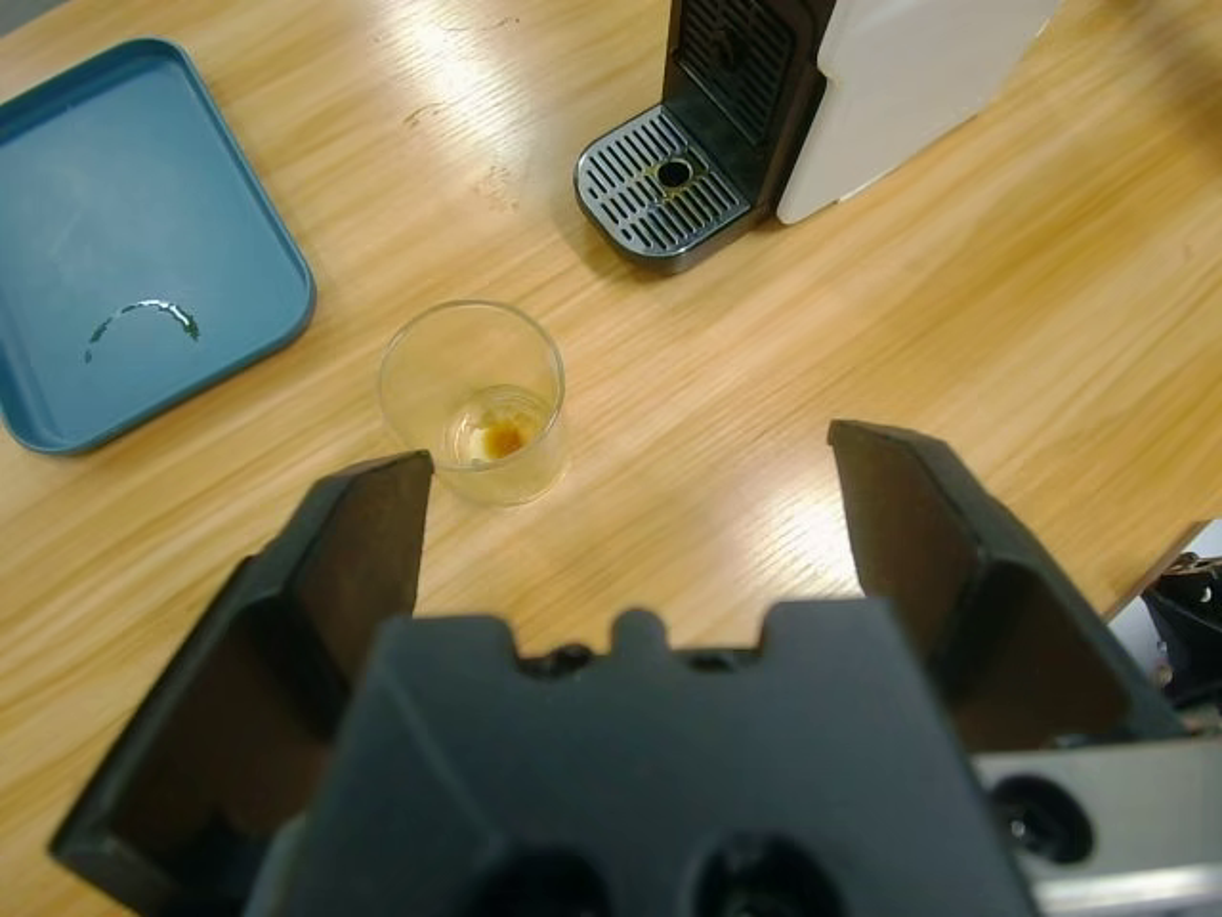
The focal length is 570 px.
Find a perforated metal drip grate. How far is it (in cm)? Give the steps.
Pixel: (652, 186)
Opposite edges: (605, 135), (699, 243)
Span in pixels = sqrt((699 - 605)^2 + (243 - 135)^2) = 143 px
True span: about 8.2 cm
Distance = focal length * true span / span in pixels = 570 * 8.2 / 143 = 32.7 cm
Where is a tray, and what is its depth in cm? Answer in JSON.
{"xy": [155, 276], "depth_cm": 30.8}
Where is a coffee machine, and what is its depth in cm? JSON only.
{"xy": [795, 100], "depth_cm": 24.3}
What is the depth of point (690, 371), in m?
0.314
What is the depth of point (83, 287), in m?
0.304
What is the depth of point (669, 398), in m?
0.310
